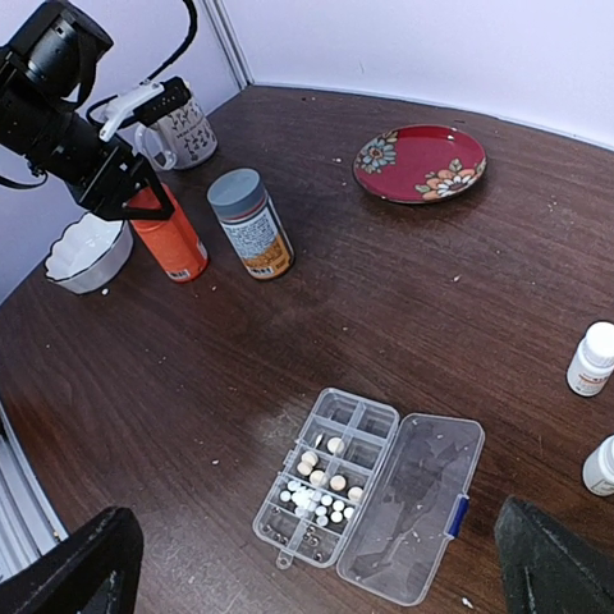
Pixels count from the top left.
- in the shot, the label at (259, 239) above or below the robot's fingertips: above
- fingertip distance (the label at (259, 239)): 13.2 inches
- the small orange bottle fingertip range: 15.6 inches
